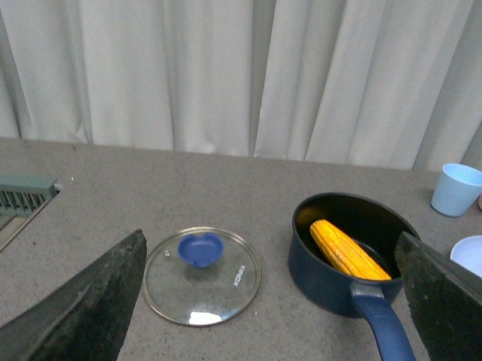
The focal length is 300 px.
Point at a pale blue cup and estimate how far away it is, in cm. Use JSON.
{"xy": [459, 184], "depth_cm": 54.4}
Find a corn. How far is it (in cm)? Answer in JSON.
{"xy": [342, 251], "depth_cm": 40.7}
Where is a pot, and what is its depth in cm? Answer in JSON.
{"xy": [375, 227], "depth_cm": 46.4}
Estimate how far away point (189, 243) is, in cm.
41.6
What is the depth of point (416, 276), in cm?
8.8
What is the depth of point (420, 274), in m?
0.086
